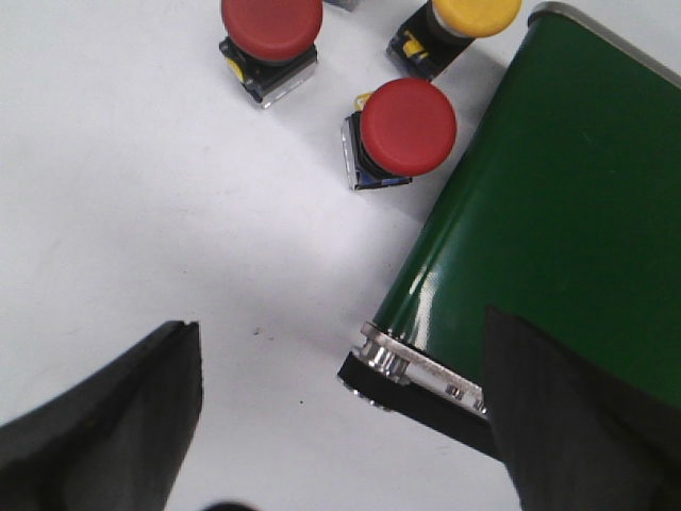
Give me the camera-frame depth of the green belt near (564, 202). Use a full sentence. The z-distance from the camera to the green belt near (564, 202) is 21.7 centimetres.
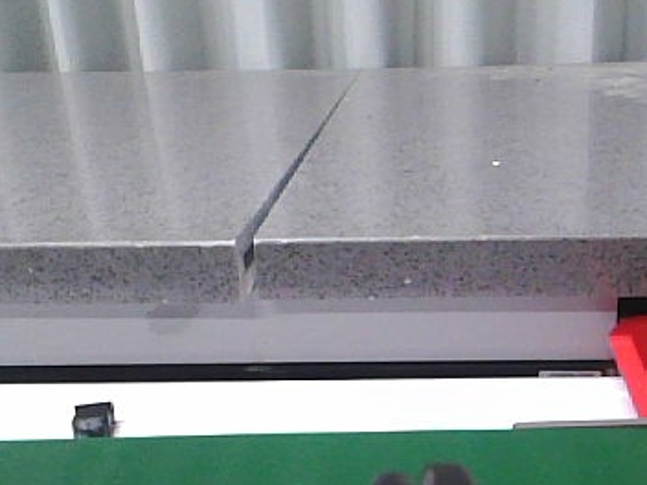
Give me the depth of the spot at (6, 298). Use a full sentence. The z-distance from the camera to the spot at (6, 298) is 56.8 centimetres.
